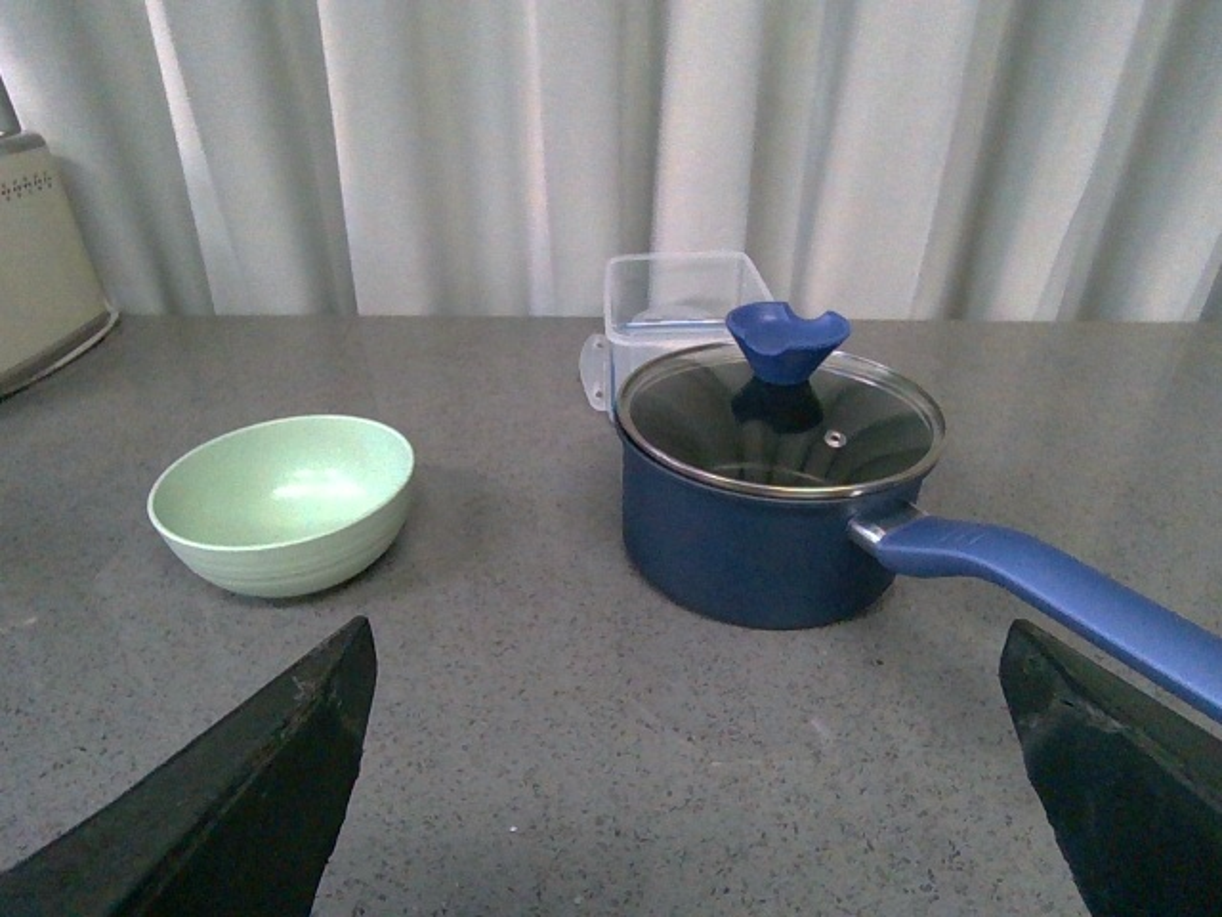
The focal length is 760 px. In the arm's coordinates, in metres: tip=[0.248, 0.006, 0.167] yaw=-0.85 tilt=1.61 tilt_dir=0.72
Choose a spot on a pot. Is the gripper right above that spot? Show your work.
Pot: at (829, 526)
Where the gripper would land: below the image
Gap right in the image ≈ 0.084 m
Gap up in the image ≈ 0.209 m
Image right, in the arm's axes = (cos(yaw), sin(yaw)) = (cos(-0.85), sin(-0.85)) = (0.660, -0.751)
Image up, in the arm's axes = (-sin(yaw), cos(yaw)) = (0.751, 0.660)
Move = gap right · image right + gap up · image up = 0.084 · (0.660, -0.751) + 0.209 · (0.751, 0.660) = (0.212, 0.075) m
New position = tip + move = (0.248, 0.006) + (0.212, 0.075) = (0.460, 0.081) m
Distance to move = √(0.212² + 0.075²) = 0.225 m
Lined up (within 0.02 m)? 0.225 ≥ 0.02, so no
